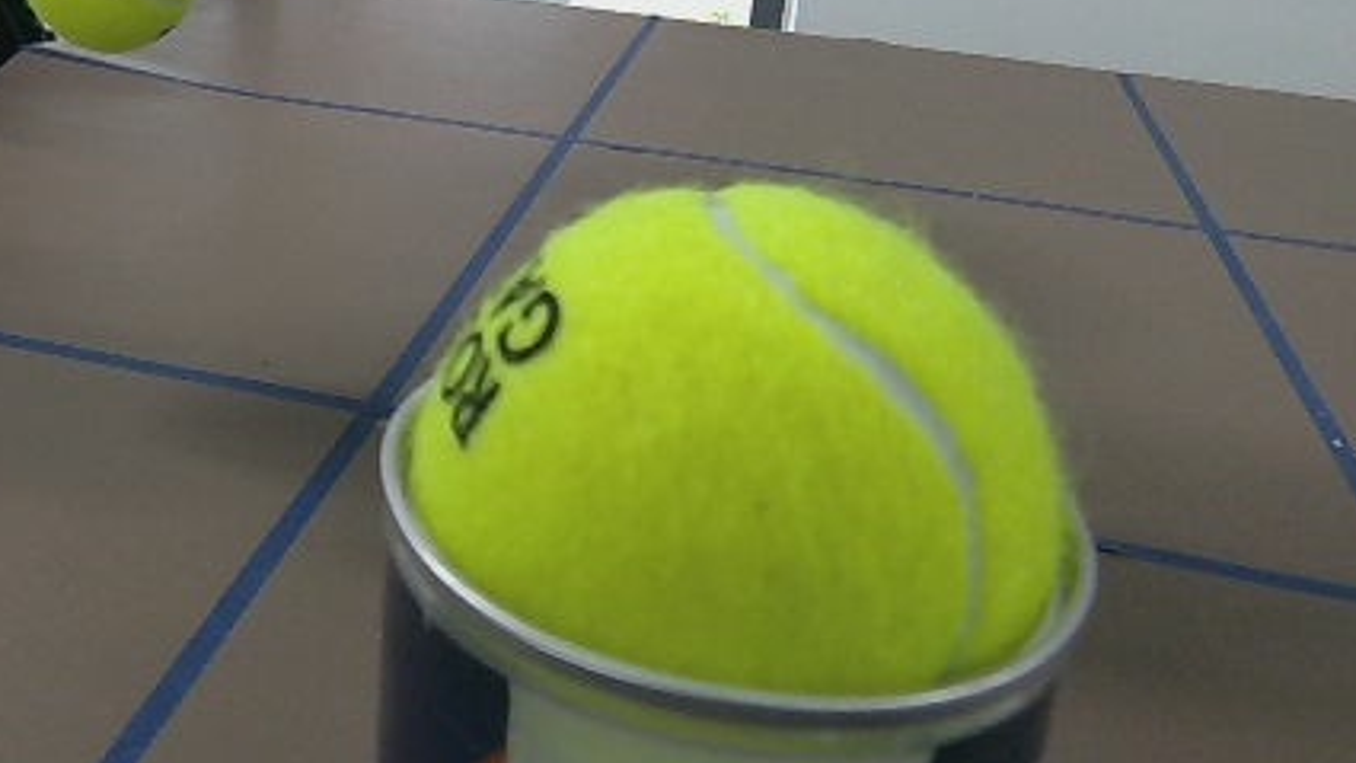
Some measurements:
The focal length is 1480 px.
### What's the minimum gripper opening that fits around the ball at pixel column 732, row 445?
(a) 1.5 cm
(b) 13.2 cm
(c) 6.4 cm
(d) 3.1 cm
(c)

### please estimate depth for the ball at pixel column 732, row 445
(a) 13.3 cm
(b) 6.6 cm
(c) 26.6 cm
(a)

